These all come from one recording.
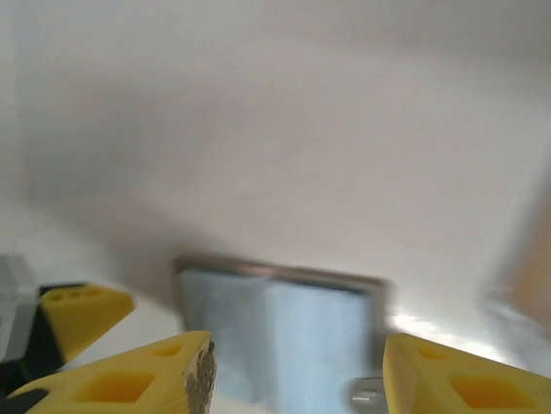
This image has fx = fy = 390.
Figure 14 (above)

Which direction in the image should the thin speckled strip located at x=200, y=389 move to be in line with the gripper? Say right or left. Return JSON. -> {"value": "right"}
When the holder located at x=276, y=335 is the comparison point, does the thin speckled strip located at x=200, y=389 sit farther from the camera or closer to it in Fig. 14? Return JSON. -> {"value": "closer"}
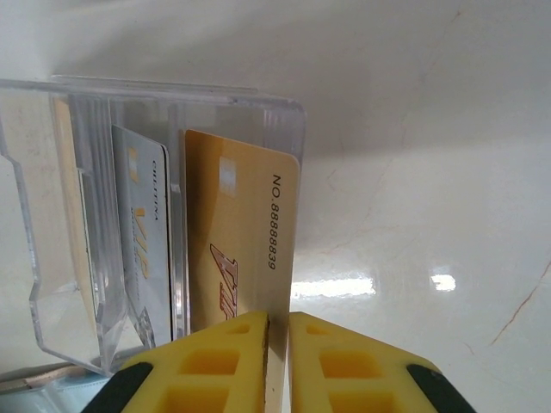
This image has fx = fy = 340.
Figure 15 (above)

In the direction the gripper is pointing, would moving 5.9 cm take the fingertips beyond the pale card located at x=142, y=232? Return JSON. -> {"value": true}
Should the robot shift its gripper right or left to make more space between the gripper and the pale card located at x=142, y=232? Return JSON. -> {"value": "right"}
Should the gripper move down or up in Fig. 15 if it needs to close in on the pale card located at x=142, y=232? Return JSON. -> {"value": "up"}
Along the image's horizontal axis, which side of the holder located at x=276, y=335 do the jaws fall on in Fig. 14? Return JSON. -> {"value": "right"}
